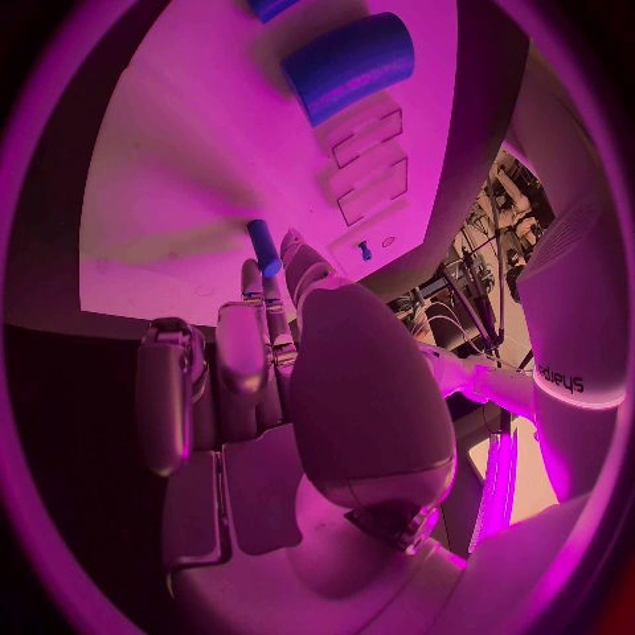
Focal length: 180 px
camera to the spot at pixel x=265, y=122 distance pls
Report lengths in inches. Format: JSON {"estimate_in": 3.2}
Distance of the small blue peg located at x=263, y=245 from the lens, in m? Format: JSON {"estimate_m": 0.129}
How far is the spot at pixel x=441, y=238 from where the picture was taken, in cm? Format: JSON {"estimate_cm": 33.2}
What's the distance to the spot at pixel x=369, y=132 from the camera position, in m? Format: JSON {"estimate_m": 0.095}
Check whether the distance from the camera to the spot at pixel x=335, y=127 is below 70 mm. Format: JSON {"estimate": false}
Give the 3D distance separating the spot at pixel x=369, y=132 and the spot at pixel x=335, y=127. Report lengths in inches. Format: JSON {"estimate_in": 1.0}
